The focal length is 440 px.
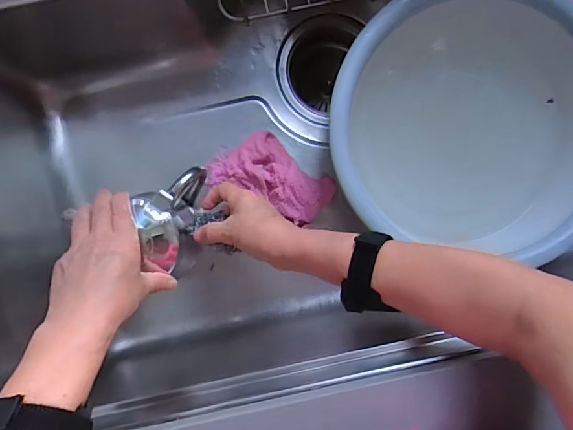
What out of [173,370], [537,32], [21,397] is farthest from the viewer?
[173,370]

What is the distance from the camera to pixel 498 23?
561mm

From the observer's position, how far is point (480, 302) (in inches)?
11.70

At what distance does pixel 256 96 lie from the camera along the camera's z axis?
58.3cm

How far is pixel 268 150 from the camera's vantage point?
0.555m

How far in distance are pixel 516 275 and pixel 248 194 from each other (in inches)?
9.94

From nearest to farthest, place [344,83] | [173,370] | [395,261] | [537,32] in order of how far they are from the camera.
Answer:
[395,261], [344,83], [537,32], [173,370]

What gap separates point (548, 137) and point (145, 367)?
23.64 inches

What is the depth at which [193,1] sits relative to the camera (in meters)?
0.490

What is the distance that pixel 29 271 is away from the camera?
0.474 meters

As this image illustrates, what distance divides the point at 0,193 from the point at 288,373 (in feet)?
1.196

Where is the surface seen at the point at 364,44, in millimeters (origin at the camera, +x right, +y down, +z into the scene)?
(84, -178, 466)

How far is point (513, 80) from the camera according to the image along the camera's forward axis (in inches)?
22.63

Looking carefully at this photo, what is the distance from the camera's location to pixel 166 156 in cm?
58.2

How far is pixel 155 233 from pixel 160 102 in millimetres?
201

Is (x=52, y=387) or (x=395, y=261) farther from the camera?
(x=395, y=261)

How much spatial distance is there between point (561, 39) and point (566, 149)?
0.127m

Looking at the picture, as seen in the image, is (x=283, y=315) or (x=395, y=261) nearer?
(x=395, y=261)

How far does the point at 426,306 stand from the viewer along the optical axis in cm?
32.8

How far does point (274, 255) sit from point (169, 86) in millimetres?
304

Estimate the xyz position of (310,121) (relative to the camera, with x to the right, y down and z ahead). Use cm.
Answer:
(3.3, -12.1, 57.9)

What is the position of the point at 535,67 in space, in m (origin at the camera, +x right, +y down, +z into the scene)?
(0.316, -0.186, 0.544)

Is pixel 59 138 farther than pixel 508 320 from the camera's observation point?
Yes
